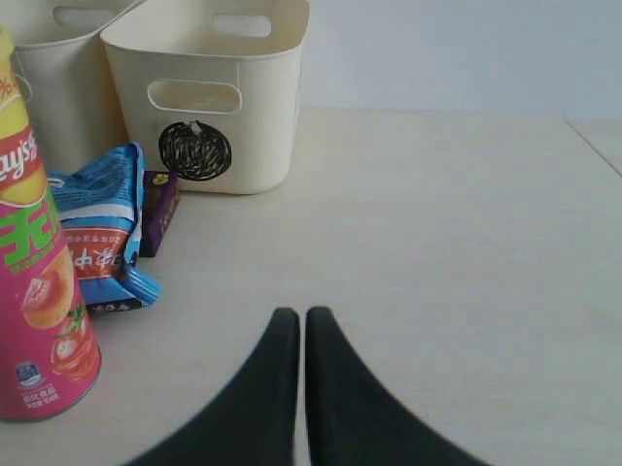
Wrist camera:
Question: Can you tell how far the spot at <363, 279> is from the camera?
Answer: Depth: 38.4 cm.

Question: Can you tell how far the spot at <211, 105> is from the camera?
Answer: Depth: 48.0 cm.

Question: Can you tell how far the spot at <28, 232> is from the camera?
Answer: Depth: 21.8 cm.

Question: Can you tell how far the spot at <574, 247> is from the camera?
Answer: Depth: 42.8 cm.

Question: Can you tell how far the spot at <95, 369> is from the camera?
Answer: Depth: 29.9 cm.

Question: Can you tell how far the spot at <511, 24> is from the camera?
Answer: Depth: 58.9 cm.

